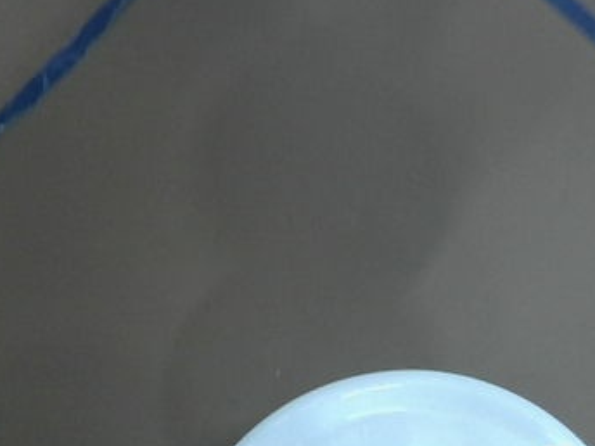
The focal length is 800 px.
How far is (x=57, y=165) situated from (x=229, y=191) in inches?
2.89

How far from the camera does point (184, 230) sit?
348 mm

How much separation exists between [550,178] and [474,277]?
0.054 m

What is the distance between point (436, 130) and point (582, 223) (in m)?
0.075

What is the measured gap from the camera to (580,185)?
33.9 centimetres

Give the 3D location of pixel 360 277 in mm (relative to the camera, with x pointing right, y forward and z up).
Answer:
(27, 343, -23)

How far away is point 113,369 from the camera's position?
34.7 cm

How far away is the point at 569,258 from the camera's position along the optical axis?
33.9 cm

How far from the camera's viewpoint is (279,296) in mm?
345

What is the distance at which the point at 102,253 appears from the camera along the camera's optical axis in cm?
34.9

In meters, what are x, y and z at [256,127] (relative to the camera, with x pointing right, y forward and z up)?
(-0.017, 0.348, 0.041)

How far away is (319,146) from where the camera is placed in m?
0.346

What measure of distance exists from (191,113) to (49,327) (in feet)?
0.355

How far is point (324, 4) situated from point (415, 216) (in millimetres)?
101

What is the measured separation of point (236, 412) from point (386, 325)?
7.3 centimetres

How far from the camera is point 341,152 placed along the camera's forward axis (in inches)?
13.61

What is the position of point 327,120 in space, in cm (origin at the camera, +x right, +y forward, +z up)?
(1.3, 34.7, 4.4)

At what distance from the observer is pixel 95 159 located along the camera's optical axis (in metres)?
0.351
